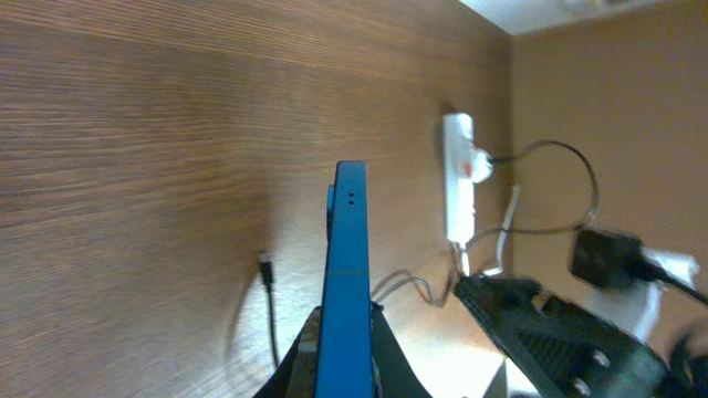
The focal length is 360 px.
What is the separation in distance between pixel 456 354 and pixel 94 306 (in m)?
0.594

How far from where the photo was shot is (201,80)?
25.4 cm

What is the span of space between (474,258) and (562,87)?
451mm

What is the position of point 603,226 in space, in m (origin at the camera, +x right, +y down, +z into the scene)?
(0.551, 0.058, 0.788)

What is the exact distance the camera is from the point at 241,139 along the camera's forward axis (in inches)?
11.07

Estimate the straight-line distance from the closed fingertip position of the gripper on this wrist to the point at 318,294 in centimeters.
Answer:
27.0

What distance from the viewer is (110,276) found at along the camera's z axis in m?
0.213

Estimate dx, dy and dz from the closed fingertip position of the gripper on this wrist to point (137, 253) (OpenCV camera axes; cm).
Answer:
(-13.6, 0.0, 13.0)

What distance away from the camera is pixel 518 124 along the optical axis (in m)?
0.880

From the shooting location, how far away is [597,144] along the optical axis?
776mm

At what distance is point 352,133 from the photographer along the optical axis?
15.33 inches

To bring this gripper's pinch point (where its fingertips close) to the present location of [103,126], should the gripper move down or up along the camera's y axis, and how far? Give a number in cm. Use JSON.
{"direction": "up", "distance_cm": 7.7}

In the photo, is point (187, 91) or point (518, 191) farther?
point (518, 191)

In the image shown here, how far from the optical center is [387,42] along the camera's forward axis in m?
0.435

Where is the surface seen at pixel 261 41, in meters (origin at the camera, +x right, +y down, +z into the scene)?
(-0.076, -0.130, 0.293)

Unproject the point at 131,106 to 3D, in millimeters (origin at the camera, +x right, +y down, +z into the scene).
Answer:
(-137, -57, 219)

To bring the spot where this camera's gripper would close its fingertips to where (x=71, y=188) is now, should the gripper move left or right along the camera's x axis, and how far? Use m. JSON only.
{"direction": "left", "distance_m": 0.156}

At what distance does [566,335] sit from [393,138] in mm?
297

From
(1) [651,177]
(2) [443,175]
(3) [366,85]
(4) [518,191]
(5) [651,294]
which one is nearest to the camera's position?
(5) [651,294]

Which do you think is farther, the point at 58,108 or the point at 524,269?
the point at 524,269

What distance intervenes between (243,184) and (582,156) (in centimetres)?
79.2

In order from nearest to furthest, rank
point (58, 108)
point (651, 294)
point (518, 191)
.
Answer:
1. point (58, 108)
2. point (651, 294)
3. point (518, 191)

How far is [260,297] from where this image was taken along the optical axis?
0.988ft

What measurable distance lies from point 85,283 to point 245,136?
0.470ft

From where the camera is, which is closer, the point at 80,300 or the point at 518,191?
the point at 80,300

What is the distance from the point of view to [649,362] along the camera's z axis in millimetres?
216

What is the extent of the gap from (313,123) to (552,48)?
732mm
